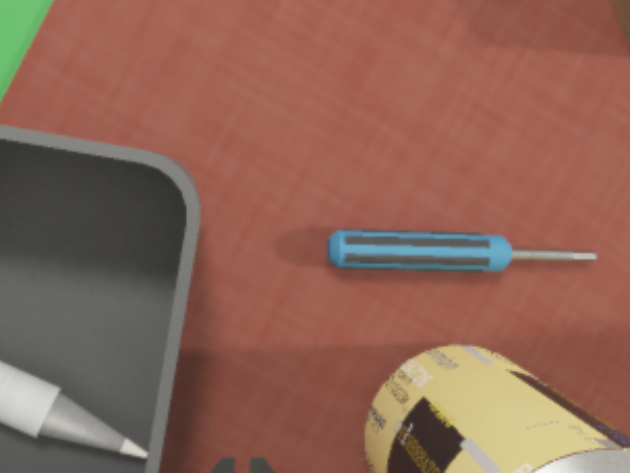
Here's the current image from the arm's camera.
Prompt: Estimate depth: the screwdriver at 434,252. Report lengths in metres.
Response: 0.265 m

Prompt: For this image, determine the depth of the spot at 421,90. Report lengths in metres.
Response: 0.273 m

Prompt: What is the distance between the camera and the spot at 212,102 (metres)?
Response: 0.260 m

